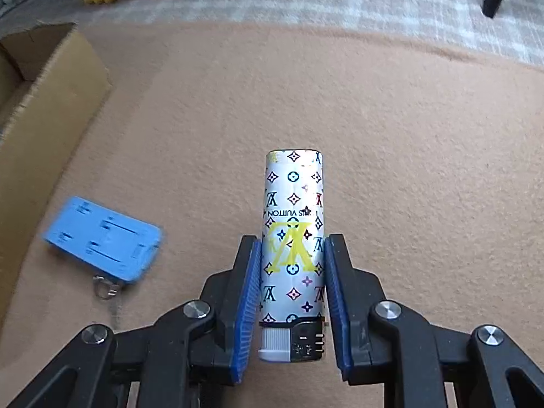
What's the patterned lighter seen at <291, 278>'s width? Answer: 20 mm
